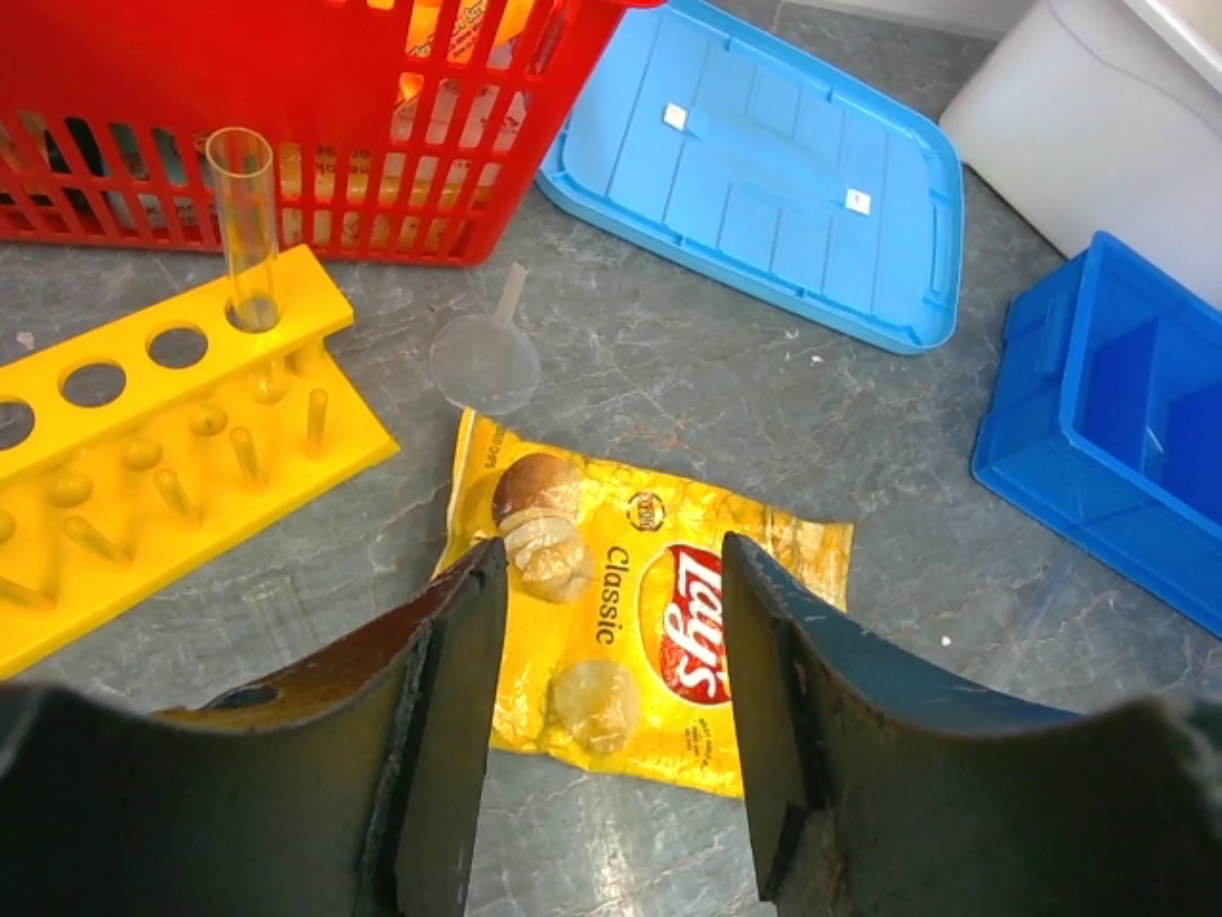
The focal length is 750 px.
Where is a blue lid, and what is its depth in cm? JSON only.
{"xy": [715, 144], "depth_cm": 54.8}
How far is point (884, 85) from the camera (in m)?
0.66
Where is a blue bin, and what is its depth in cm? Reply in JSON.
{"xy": [1083, 447], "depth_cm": 45.5}
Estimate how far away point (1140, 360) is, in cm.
56.1
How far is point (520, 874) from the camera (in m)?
0.35
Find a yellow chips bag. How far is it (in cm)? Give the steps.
Pixel: (613, 686)
Edges: (577, 764), (665, 473)
Size in pixels = √((665 − 577)² + (764 − 473)²) = 304 px
True size ≈ 16.3 cm
Distance = focal length × true size ÷ size in pixels = 750 × 16.3 ÷ 304 = 40.2 cm
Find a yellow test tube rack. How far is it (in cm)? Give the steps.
Pixel: (128, 491)
Edges: (86, 332), (213, 557)
Size in pixels = √((213 − 86)² + (557 − 332)²) = 258 px
True size ≈ 11.3 cm
Distance = focal length × true size ÷ size in pixels = 750 × 11.3 ÷ 258 = 32.8 cm
